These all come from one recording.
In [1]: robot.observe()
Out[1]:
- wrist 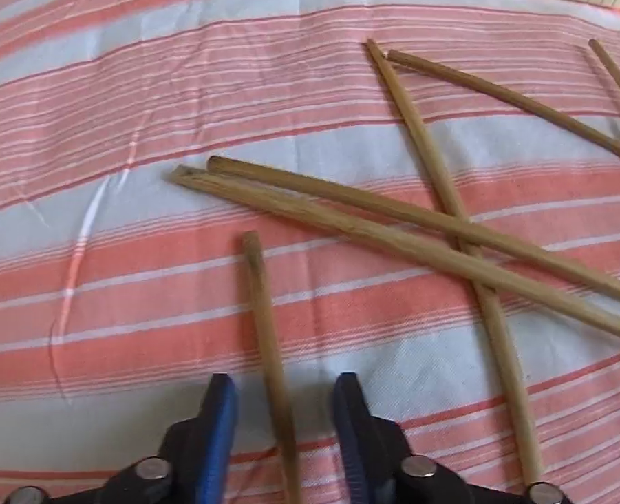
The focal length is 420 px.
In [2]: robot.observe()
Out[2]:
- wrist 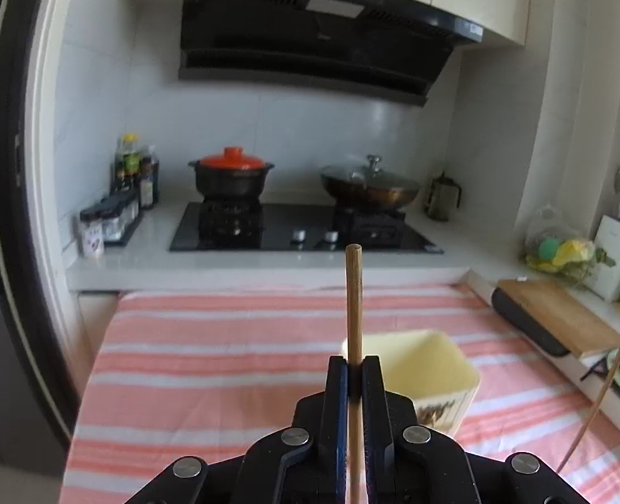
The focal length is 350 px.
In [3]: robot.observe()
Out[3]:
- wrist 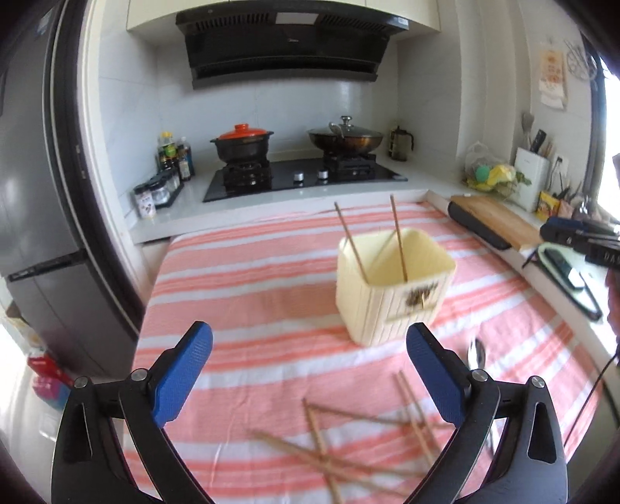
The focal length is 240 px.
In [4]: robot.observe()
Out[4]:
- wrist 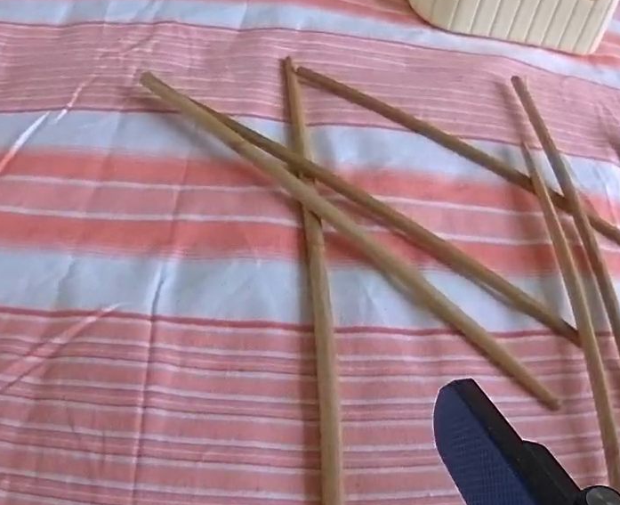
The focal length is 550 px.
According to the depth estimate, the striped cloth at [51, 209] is 21.2 centimeters from the camera.
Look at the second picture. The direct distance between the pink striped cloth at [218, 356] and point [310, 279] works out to 30.9 centimeters.
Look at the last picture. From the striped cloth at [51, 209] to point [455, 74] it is 24.0 centimeters.
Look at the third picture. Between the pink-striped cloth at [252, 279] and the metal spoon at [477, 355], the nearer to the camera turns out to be the metal spoon.
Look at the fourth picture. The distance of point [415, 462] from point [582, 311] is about 10.4 centimeters.
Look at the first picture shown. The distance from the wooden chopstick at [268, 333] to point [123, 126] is 10.9 centimeters.
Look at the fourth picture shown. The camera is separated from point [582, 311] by 22.1 centimeters.
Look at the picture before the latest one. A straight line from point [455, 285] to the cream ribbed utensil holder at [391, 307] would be 25.1 centimeters long.
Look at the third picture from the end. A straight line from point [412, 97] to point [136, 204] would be 102.8 centimeters long.
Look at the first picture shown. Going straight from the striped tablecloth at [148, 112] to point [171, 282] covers 8.0 centimeters.
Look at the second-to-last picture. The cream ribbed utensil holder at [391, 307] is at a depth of 30.2 centimeters.
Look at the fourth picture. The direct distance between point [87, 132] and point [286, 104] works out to 10.0 centimeters.
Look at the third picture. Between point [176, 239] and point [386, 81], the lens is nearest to point [176, 239].
